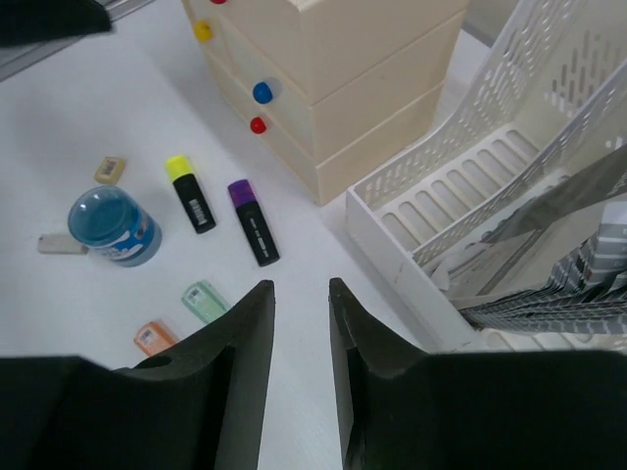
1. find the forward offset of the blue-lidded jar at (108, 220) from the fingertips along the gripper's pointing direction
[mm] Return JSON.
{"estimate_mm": 171}
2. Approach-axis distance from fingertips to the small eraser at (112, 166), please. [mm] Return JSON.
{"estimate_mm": 286}
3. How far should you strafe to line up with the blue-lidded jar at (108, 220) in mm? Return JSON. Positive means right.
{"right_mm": -194}
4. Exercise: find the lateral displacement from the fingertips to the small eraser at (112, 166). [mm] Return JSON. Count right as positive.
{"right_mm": -241}
